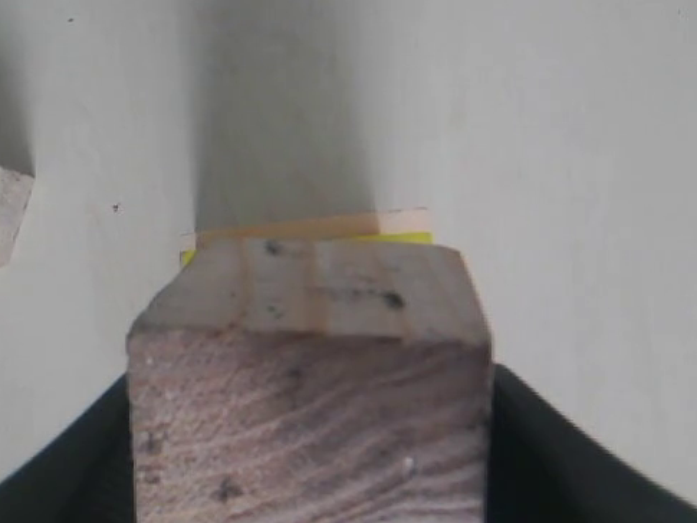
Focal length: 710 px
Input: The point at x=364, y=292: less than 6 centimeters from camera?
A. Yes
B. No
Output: B
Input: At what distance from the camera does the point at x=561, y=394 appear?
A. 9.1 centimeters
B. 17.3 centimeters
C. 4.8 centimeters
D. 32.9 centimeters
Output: D
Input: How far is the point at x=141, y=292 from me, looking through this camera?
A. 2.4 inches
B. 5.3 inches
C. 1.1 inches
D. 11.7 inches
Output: D
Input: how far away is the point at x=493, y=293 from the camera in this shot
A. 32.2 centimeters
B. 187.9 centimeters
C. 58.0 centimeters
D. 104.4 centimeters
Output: A
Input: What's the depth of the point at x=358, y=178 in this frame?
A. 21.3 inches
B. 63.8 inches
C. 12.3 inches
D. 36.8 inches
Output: C
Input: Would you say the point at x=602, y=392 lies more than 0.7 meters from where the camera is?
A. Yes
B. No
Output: B
